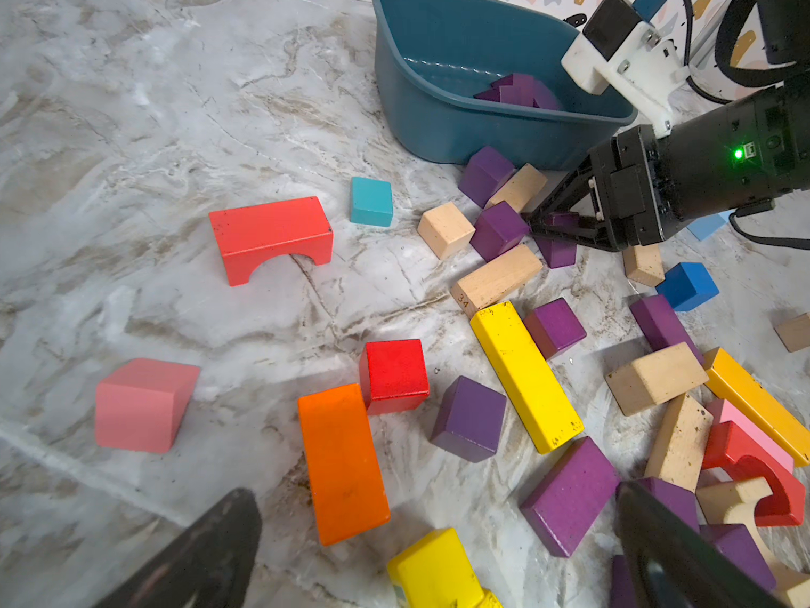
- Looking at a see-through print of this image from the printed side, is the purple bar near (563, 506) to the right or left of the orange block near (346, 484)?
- right
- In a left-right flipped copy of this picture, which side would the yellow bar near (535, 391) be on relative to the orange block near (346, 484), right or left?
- left
